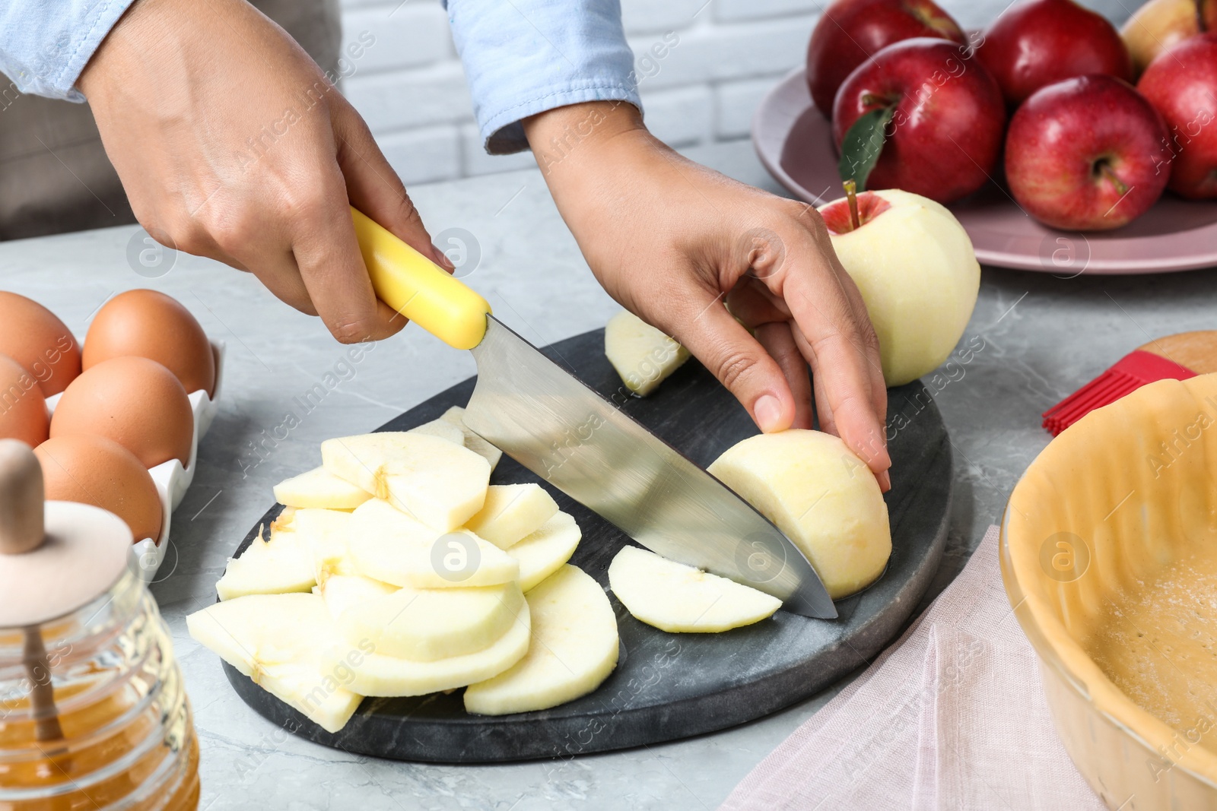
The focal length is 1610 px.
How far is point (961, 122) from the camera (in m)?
0.873
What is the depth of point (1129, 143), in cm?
84.7
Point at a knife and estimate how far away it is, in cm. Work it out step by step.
Location: (592, 438)
Opposite edges: (354, 223), (833, 616)
Size in the image = √((833 - 354)² + (616 - 223)²) = 620 px
Physical size ≈ 24.9 cm
Depth = focal length · physical size / size in the image = 1610 · 24.9 / 620 = 64.7 cm
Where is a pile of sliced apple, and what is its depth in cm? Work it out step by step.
Location: (413, 584)
Opposite edges: (219, 580), (602, 591)
Size in the image = √((602 - 219)² + (591 - 580)²) = 383 px
Physical size ≈ 14.3 cm
Depth = focal length · physical size / size in the image = 1610 · 14.3 / 383 = 60.1 cm
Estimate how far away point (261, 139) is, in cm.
62.5
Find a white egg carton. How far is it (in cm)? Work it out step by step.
Location: (173, 472)
Opposite edges: (141, 577), (217, 340)
Size in the image = √((217 - 141)² + (577 - 340)²) = 249 px
Physical size ≈ 10.2 cm
Depth = focal length · physical size / size in the image = 1610 · 10.2 / 249 = 66.0 cm
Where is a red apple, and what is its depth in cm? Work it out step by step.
Location: (926, 117)
Opposite edges: (872, 57), (985, 178)
Size in the image = √((985 - 872)² + (178 - 57)²) = 166 px
Physical size ≈ 9.1 cm
Depth = focal length · physical size / size in the image = 1610 · 9.1 / 166 = 88.3 cm
